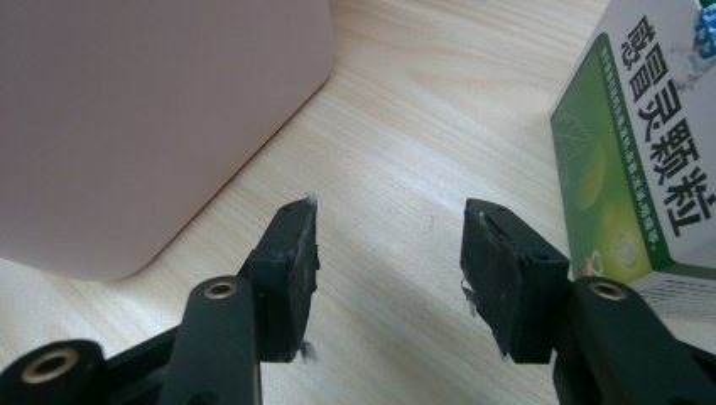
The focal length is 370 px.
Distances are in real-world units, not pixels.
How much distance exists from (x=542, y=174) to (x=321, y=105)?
102mm

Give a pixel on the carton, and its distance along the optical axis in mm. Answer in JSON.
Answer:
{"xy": [650, 161], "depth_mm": 90}

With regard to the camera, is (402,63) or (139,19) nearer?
(139,19)

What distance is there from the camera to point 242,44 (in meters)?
0.126

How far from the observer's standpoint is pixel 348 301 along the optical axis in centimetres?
13.1

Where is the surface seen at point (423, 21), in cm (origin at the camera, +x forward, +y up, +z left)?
(19.5, 9.8, -3.6)

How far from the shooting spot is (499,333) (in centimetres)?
8.0

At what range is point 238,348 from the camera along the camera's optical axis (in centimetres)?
5.4

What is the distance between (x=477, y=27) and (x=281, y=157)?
4.82 inches

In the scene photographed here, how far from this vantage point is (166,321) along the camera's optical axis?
0.133 meters

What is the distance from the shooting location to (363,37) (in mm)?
193

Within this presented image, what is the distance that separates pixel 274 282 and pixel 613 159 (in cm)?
10.2

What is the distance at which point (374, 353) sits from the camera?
0.123 meters

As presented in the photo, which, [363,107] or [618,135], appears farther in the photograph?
[363,107]

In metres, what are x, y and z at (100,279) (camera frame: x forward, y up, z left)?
(0.131, -0.027, 0.092)

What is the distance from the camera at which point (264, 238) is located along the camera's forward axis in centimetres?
7.9

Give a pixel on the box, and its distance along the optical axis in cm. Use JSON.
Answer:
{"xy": [144, 127], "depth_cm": 11.1}

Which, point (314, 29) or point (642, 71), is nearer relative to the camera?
point (642, 71)
